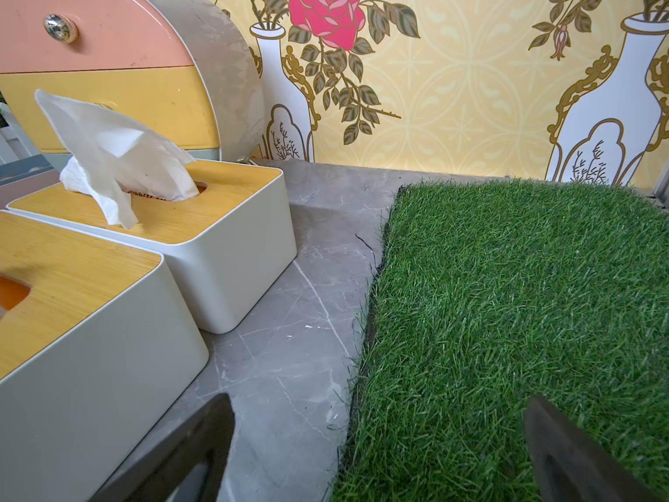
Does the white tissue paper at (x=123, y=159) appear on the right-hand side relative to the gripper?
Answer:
No.
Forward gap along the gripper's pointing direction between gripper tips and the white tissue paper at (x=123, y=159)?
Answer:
6.0 inches.
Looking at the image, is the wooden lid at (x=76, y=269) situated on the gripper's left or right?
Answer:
Left.
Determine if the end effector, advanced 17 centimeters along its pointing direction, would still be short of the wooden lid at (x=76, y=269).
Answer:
No.
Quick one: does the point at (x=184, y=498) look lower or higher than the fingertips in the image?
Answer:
Lower.
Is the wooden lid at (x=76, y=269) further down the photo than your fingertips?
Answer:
No.
